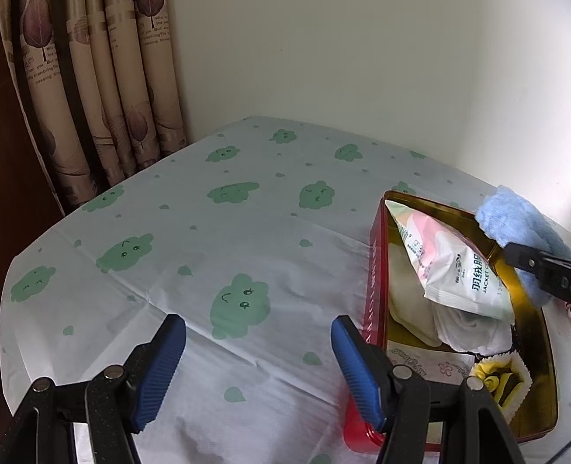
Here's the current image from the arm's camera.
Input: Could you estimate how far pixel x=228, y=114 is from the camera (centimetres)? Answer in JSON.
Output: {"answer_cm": 63.4}
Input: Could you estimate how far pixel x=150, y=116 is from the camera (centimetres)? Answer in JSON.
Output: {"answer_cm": 60.9}
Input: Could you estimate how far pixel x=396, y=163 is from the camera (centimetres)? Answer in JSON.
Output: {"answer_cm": 43.2}
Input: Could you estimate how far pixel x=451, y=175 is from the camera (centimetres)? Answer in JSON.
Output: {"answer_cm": 41.7}
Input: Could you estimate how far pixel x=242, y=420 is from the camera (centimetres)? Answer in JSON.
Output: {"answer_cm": 13.6}
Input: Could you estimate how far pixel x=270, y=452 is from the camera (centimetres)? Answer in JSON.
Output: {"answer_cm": 12.1}
